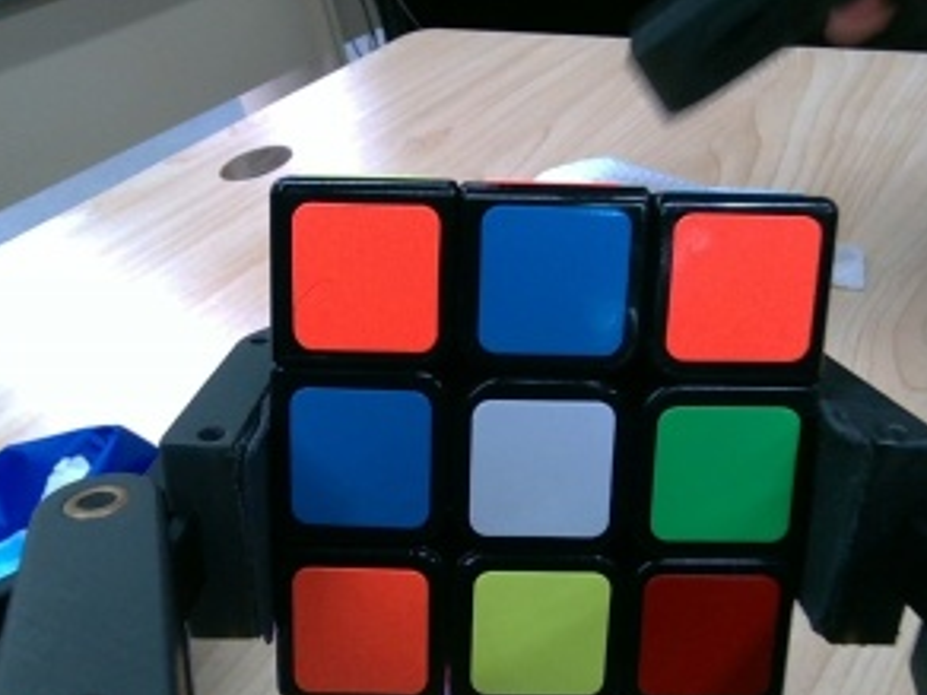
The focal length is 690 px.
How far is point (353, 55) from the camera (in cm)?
187.2
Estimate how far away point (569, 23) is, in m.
1.136
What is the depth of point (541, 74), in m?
0.473
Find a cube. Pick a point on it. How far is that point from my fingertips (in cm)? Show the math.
Where the fingertips would meet: pixel (502, 404), depth ≈ 11.4 cm
Cube: pixel (550, 439), depth ≈ 7.9 cm
Ahead = object depth - fingertip depth = 7.9 - 11.4 = -3.5 cm
Right of the fingertips ≈ 0.3 cm
Down from the fingertips ≈ 0.2 cm
Straight-line distance = sqrt(ahead^2 + right^2 + down^2) = sqrt((-3.5)^2 + 0.3^2 + 0.2^2) = 3.5 cm
